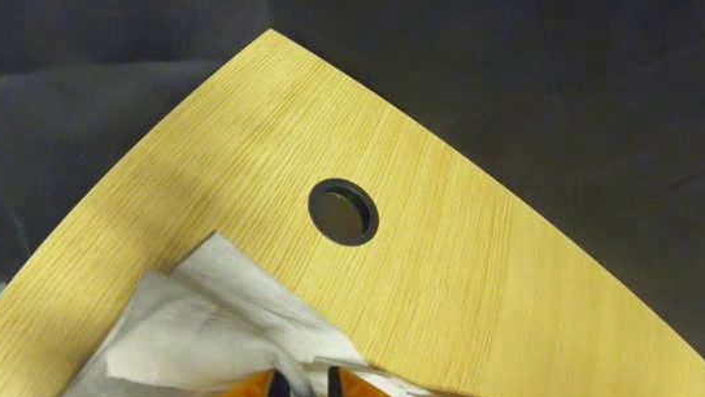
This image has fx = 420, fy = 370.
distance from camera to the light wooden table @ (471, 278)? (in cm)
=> The camera is 34.1 centimeters from the light wooden table @ (471, 278).
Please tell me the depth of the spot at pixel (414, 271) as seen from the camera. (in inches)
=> Maybe 12.3 inches.
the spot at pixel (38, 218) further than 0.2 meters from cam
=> yes
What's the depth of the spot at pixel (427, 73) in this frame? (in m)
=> Around 0.351 meters.
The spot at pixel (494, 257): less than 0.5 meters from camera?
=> yes
